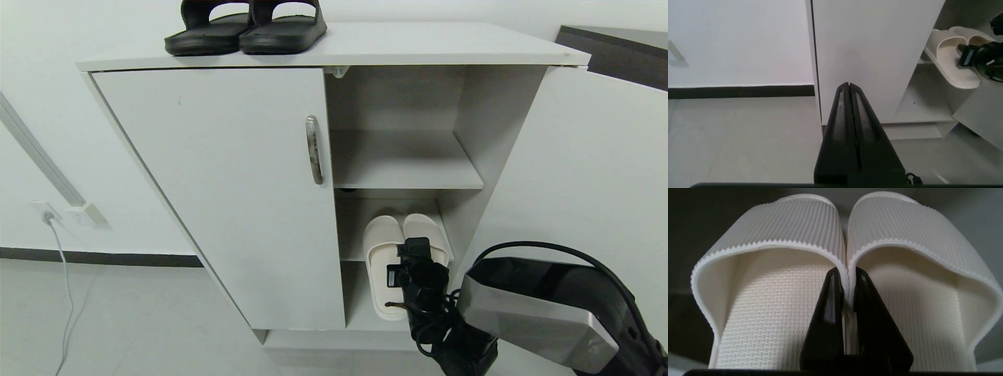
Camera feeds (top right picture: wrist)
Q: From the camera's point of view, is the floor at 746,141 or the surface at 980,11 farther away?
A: floor at 746,141
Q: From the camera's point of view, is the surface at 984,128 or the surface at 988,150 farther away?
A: surface at 988,150
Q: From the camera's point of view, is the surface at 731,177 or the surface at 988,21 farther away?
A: surface at 731,177
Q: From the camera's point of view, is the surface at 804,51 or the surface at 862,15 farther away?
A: surface at 804,51
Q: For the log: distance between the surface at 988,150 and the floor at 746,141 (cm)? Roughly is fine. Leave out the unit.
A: 85
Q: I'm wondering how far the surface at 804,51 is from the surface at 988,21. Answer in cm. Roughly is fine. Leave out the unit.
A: 51
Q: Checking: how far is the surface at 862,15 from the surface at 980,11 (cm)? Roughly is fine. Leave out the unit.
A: 38
